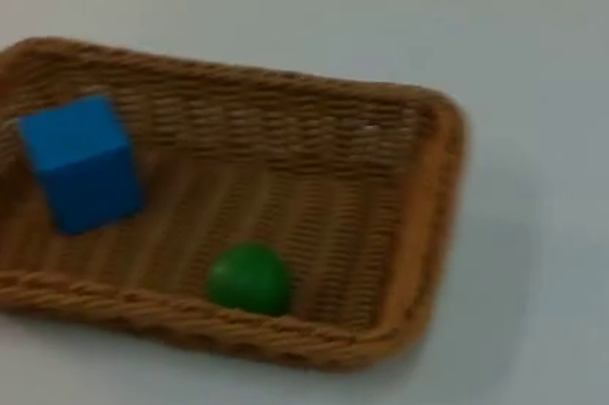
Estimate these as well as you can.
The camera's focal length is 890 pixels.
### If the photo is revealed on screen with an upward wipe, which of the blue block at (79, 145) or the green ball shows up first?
the green ball

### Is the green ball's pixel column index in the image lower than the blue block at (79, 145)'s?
no

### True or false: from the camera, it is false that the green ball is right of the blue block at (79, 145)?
false

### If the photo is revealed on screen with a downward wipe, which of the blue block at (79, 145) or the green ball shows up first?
the blue block

